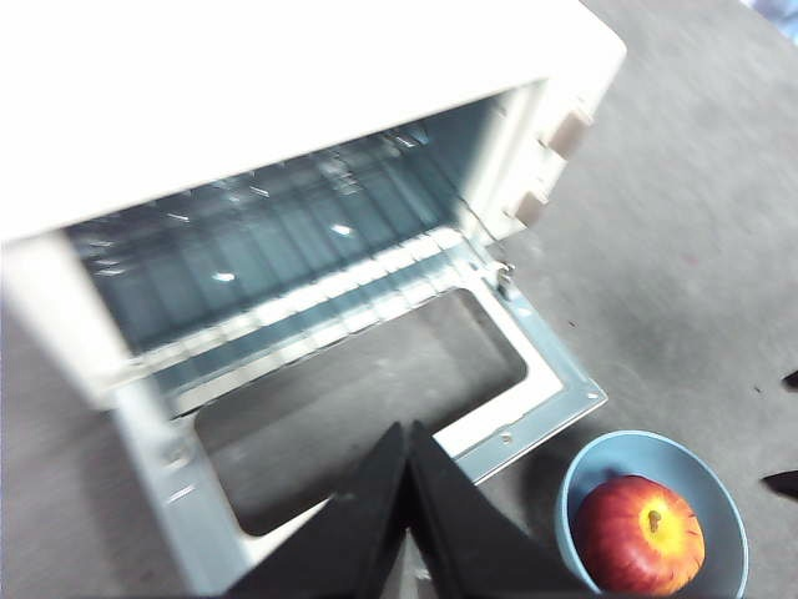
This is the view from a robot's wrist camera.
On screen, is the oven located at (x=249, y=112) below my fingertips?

No.

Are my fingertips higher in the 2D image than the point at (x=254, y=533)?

Yes.

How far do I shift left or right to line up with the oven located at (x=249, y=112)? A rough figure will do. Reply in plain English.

That's 3 inches left.

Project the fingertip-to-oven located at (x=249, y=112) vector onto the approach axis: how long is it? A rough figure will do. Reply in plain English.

7 inches more.

